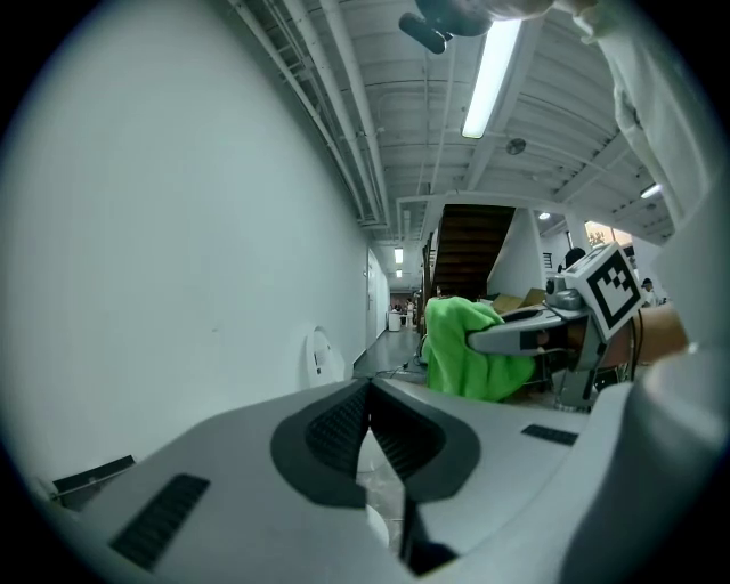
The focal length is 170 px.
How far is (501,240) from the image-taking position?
2416 millimetres

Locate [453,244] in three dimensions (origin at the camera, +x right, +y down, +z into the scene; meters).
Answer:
(1.480, -0.817, 2.668)

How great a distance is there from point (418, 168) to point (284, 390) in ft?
8.15

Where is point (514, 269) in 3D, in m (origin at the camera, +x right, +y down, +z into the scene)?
(2.550, -0.398, 2.391)

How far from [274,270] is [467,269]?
3291 mm

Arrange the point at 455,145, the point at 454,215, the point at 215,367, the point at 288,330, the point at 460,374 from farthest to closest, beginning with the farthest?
the point at 454,215
the point at 455,145
the point at 288,330
the point at 215,367
the point at 460,374

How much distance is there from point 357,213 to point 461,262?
205.4 centimetres

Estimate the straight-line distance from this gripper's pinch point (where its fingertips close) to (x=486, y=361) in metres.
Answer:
0.14

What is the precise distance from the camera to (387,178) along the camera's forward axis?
1.93m

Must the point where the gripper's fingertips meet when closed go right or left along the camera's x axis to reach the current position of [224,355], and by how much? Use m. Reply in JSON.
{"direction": "left", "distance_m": 0.556}

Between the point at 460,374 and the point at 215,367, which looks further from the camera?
the point at 215,367

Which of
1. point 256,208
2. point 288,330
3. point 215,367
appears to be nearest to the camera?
point 215,367

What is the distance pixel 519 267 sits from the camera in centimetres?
226.7

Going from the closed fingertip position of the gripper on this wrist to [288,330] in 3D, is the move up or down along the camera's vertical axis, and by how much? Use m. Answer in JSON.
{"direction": "down", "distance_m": 0.166}

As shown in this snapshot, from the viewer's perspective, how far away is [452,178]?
6.164 feet

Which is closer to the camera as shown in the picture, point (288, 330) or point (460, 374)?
point (460, 374)

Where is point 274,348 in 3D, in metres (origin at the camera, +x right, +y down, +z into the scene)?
(-0.482, 0.294, 0.825)

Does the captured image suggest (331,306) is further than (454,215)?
No

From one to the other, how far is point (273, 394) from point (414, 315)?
3561mm

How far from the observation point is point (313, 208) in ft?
4.08

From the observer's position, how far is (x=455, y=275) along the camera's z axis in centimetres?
317.6

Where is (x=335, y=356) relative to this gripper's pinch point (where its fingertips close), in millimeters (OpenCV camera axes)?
(-243, 450, 1196)

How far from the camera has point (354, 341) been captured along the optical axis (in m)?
2.26

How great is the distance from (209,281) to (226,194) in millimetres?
362

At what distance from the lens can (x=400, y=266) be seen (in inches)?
150.48

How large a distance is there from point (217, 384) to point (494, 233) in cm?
357.0

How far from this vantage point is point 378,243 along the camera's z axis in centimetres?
335.2
